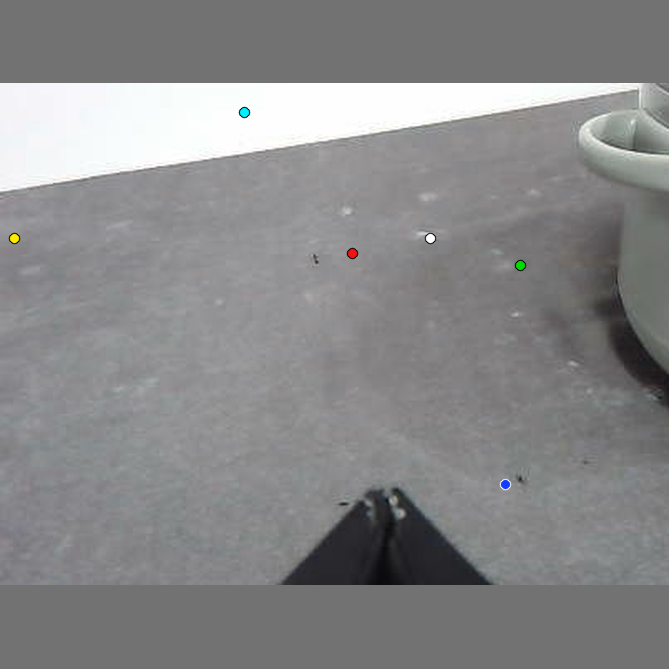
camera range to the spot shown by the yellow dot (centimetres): 64.7
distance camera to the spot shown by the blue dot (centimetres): 30.8
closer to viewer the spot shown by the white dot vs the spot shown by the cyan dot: spot shown by the white dot
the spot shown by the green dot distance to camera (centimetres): 46.9
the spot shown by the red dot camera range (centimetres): 52.3
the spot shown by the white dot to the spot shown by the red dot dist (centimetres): 5.5
